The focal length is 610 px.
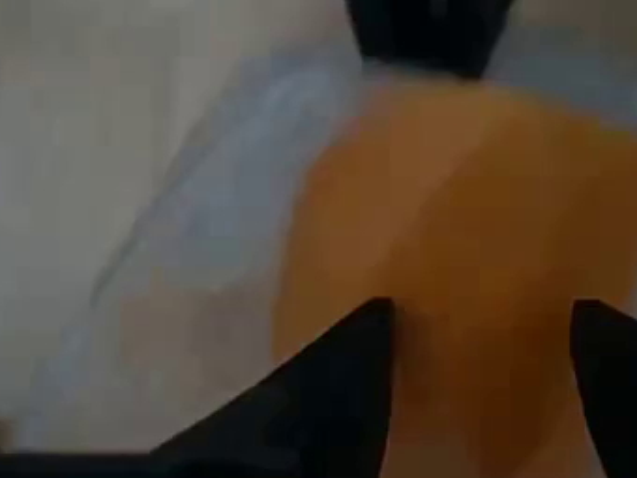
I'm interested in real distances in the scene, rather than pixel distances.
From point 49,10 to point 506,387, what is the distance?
338mm

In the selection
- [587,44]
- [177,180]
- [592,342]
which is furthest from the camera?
[177,180]

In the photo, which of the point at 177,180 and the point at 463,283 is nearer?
the point at 463,283

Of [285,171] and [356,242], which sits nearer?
[356,242]

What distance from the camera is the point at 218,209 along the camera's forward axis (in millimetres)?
249

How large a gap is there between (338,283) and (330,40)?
0.513 ft

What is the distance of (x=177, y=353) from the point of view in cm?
24.1

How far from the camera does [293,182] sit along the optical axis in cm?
23.2

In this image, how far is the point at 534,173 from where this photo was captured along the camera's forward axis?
0.099 meters

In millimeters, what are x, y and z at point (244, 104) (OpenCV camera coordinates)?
(-29, -55, 255)

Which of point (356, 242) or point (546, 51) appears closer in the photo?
point (356, 242)

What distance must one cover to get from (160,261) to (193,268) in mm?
18

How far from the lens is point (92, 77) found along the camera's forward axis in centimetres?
31.3

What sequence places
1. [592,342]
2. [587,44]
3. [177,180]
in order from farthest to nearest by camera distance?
1. [177,180]
2. [587,44]
3. [592,342]

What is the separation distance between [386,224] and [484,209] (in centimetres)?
1.7

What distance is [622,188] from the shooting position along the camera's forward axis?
10.0cm

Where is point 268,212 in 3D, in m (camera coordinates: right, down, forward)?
(-0.018, -0.010, 0.234)

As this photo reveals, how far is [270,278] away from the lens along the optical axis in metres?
0.226

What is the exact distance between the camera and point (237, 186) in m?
0.246

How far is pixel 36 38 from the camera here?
1.143 ft

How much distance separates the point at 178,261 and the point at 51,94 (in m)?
0.135

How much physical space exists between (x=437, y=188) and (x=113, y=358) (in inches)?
7.60

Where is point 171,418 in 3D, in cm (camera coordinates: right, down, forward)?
(-5.2, 6.5, 23.5)
